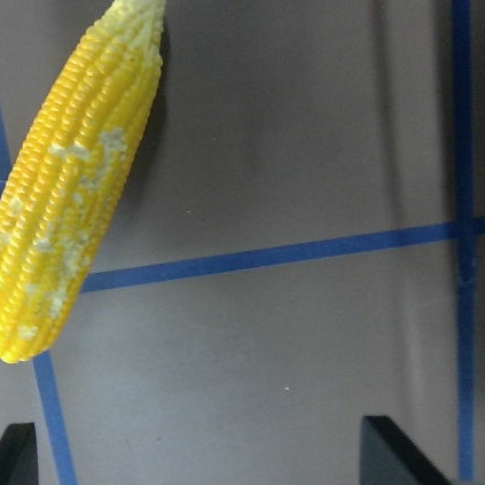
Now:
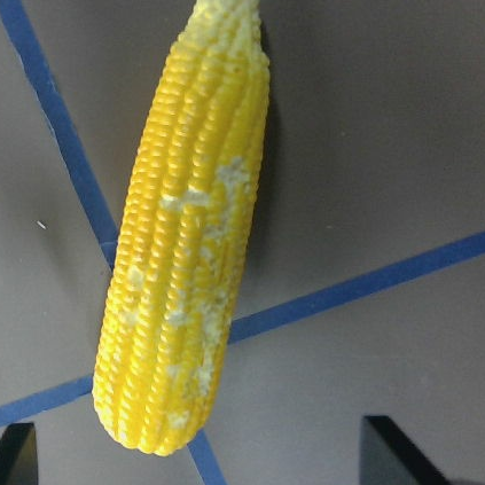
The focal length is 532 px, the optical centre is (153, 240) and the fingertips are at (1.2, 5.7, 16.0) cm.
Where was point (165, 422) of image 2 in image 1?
[15, 331]
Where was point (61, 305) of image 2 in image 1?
out of view
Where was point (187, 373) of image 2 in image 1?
[42, 294]
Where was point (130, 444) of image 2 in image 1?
out of view
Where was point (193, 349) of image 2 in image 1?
[51, 275]
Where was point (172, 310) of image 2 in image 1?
[40, 238]
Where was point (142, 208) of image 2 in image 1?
[34, 150]
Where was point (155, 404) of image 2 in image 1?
[10, 313]
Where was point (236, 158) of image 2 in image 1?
[118, 129]
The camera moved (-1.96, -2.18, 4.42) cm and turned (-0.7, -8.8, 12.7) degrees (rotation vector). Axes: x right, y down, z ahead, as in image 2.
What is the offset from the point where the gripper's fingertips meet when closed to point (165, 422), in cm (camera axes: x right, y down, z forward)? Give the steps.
Same point in image 1: (15, 331)
Lens distortion: small
With the camera's turn undone = (15, 331) rotated by (0.7, 8.8, -12.7) degrees = (121, 341)
Shift in y = 341 - 422 = -81 px
Pixels from centre = 341 - 240 = 101 px
Depth = (focal length × move down - pixels from centre × move ahead) / shift = (532 × (-2.18) - 101 × 4.42) / (-81) = (-1159.76 - 446.42) / (-81) = -1606.18 / (-81) = 19.8 cm
Right of the camera = (x - centre x) × depth / focal length = (165 - 153) × 19.8 / 532 = 0.4 cm
Down from the camera = (y - centre y) × depth / focal length = (422 - 240) × 19.8 / 532 = 6.8 cm
Offset = (right, down, depth) - fingertips = (0.4, 6.8, 19.8) - (1.2, 5.7, 16.0) = (-0.8, 1.1, 3.8) cm
Would the fingertips close on that exact spot? no
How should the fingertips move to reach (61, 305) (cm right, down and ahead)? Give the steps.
Same point in image 1: out of view, so can't triangulate
Depth by eye ≈ 24.3 cm
Right of the camera = (x - centre x) × depth / focal length = (61 - 153) × 24.3 / 532 = -4.2 cm
Down from the camera = (y - centre y) × depth / focal length = (305 - 240) × 24.3 / 532 = 3.0 cm
Offset = (right, down, depth) - fingertips = (-4.2, 3.0, 24.3) - (1.2, 5.7, 16.0) = (-5.4, -2.7, 8.3) cm
Would the fingertips close on that exact spot? no
